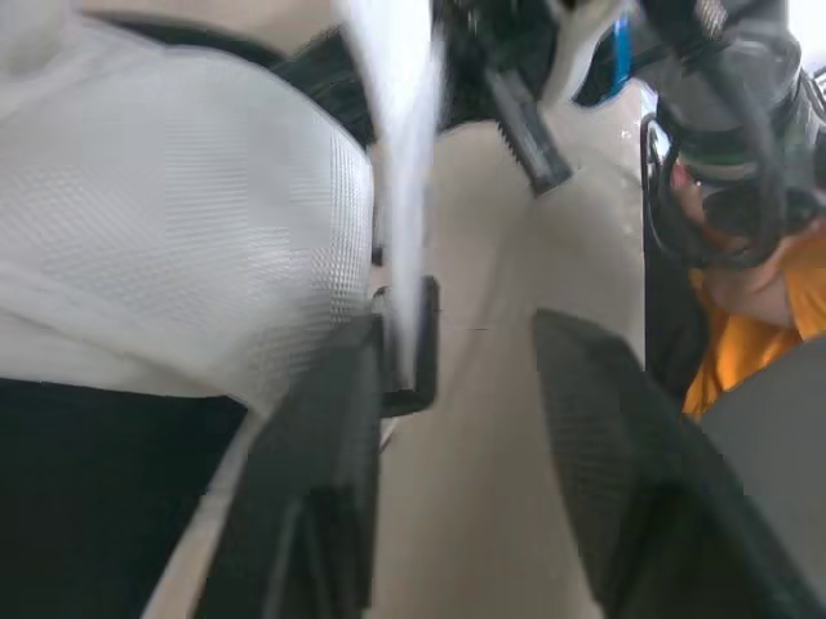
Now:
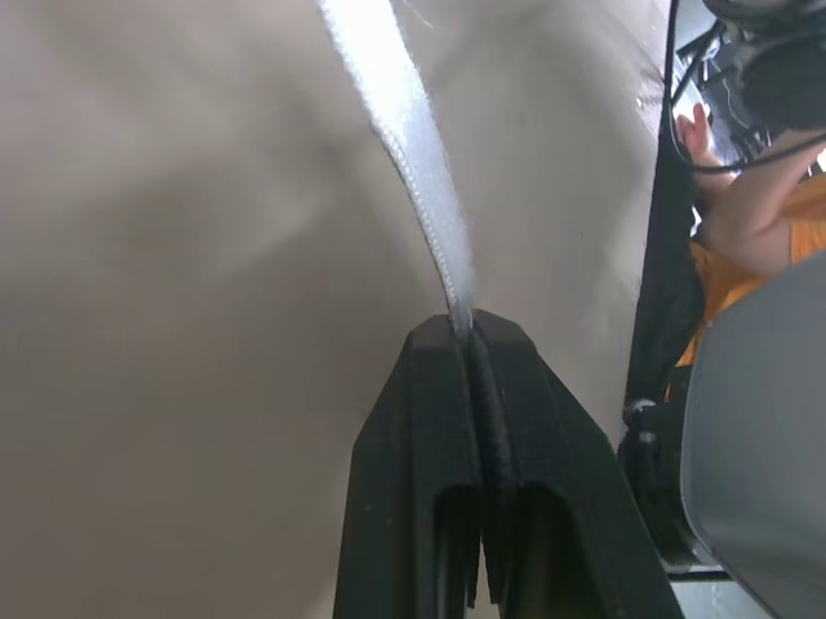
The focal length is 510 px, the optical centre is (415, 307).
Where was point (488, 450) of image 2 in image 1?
on the gripper
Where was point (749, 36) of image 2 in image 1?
[712, 179]
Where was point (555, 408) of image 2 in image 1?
on the gripper
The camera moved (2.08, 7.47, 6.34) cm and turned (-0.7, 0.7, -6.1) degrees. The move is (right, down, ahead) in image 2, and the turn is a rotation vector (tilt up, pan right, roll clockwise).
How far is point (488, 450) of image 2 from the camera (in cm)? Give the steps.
In image 1: it moves with the camera, so can't triangulate
Depth ~ 6.5 cm
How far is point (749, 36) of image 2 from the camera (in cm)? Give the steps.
In image 1: (712, 179)
Lens distortion: small
Without the rotation = (712, 179) rotated by (0.7, -0.7, 6.1) degrees = (717, 205)
Disparity in y = 205 - 36 = 169 px
Pixels from centre = 205 - 307 = -102 px
Depth = (focal length * move down - pixels from centre * move ahead) / disparity = (510 * 7.47 - (-102) * 6.34) / 169 = (3809.7 - (-646.68)) / 169 = 4456.38 / 169 = 26.4 cm
